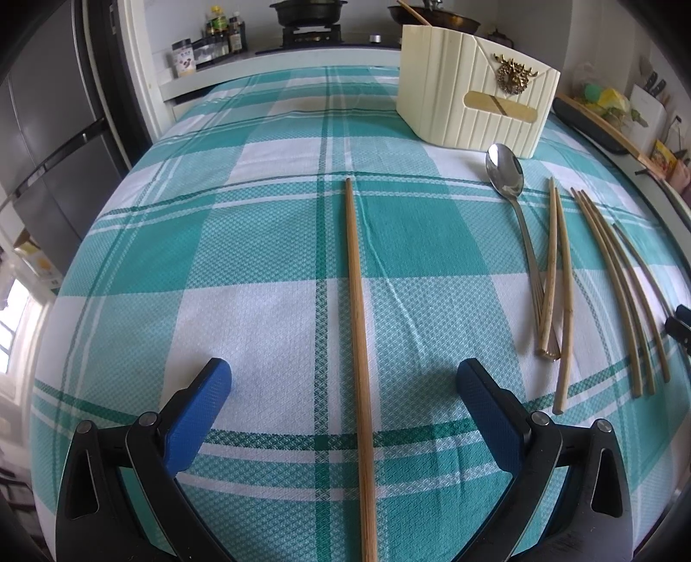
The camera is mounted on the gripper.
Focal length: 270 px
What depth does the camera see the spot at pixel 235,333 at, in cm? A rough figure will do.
approximately 12 centimetres

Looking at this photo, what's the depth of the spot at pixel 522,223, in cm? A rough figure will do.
approximately 16 centimetres

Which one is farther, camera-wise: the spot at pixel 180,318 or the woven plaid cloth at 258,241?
the woven plaid cloth at 258,241

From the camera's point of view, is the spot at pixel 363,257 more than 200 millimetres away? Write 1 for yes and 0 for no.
0

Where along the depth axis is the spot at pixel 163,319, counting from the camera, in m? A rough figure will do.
approximately 0.12 metres

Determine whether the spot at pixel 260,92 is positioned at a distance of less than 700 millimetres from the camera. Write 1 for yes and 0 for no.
1

